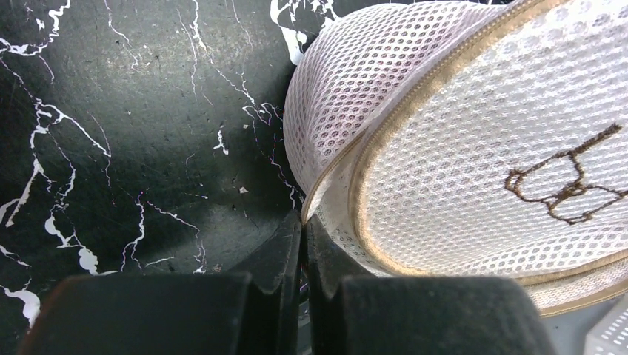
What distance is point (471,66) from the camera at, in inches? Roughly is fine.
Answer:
roughly 3 inches
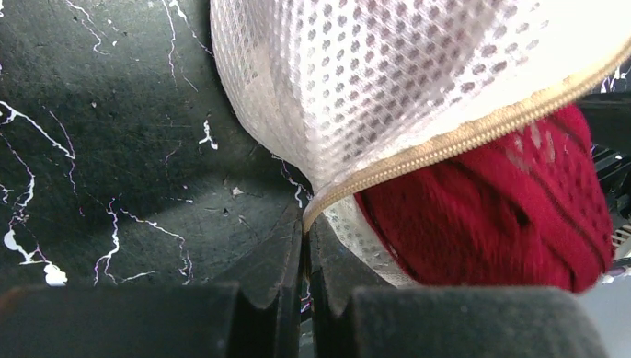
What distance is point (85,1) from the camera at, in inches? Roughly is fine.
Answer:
roughly 7 inches
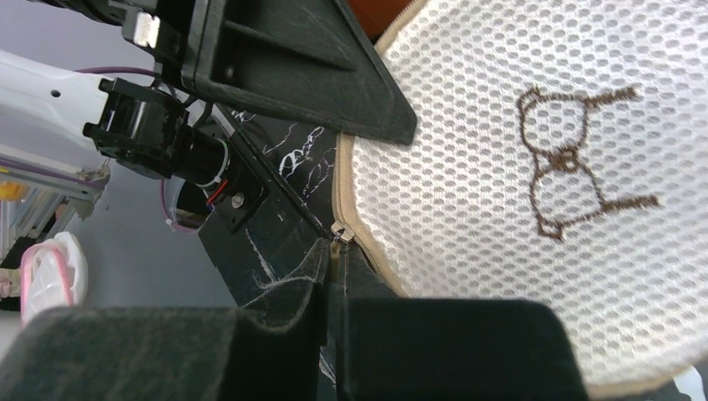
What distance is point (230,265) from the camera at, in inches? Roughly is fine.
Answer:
roughly 16 inches
